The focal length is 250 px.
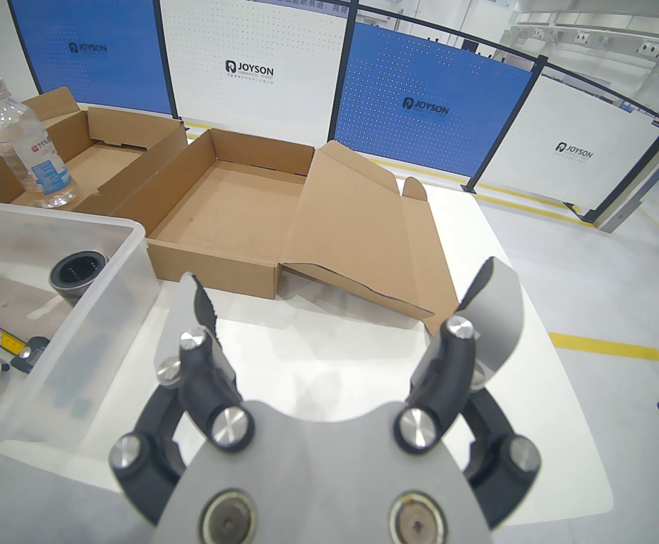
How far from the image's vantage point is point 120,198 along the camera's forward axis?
351mm

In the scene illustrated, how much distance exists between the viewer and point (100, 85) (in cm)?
211.4

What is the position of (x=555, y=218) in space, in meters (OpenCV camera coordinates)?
(2.240, -0.432, 2.322)

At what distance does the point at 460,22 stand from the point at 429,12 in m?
0.292

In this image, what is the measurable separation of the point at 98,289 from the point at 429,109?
8.154ft

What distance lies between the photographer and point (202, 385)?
0.228ft

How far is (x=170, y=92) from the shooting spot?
2132mm

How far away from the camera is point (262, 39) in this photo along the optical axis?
1.813m

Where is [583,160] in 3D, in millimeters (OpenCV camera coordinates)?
(2342, -934, 2098)

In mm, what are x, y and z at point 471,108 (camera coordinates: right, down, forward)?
(1184, -1273, 1974)

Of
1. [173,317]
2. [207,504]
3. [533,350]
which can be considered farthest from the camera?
[533,350]

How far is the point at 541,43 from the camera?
6.704 ft

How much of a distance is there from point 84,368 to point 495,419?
27.6 centimetres

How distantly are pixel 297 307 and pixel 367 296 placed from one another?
9.0cm

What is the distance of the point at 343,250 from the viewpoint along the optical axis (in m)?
0.334

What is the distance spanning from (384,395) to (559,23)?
3.604m

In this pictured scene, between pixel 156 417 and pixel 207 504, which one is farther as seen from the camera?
pixel 156 417

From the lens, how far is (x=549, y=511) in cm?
20.6

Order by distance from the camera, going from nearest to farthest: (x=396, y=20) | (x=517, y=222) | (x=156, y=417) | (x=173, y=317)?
1. (x=156, y=417)
2. (x=173, y=317)
3. (x=396, y=20)
4. (x=517, y=222)

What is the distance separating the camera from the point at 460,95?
1.922 meters

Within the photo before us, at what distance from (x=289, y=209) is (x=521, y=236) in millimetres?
2275

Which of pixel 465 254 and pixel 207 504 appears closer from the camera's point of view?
pixel 207 504

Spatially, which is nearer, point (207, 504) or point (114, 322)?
point (207, 504)
